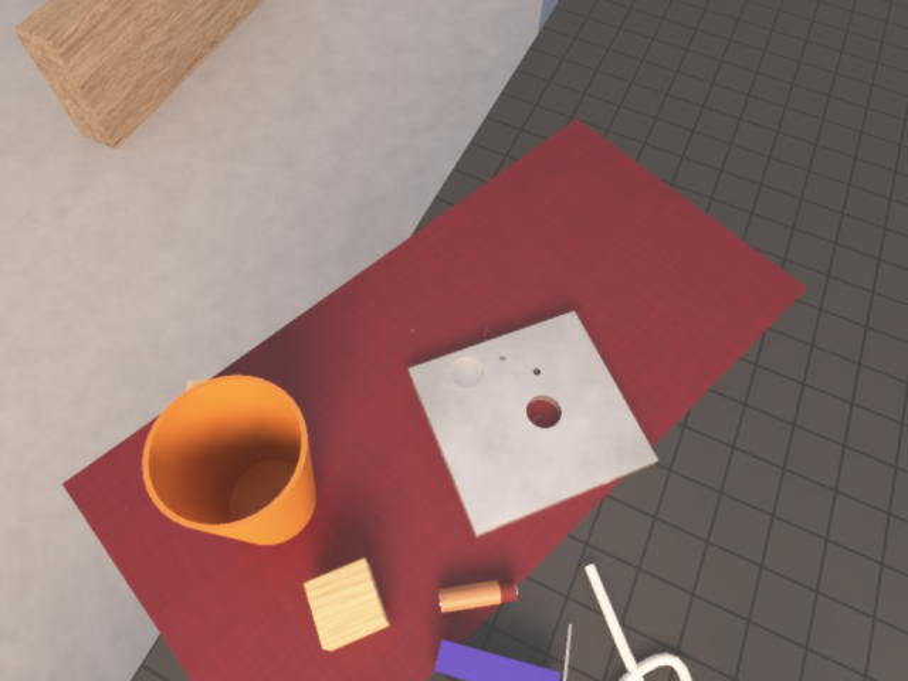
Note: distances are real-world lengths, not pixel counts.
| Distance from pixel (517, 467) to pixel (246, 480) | 19 cm |
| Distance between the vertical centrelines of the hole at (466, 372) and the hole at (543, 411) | 7 cm |
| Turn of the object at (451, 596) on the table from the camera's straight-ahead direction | 78° |
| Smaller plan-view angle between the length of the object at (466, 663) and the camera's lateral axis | 14° |
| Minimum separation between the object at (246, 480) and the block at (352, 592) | 3 cm |
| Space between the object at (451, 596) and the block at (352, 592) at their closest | 3 cm |
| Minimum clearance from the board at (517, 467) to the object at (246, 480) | 9 cm |
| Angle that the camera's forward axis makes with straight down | 28° |
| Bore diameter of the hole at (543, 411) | 3 cm |
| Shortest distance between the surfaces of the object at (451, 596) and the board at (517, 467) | 3 cm |
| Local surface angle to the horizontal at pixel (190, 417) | 83° |
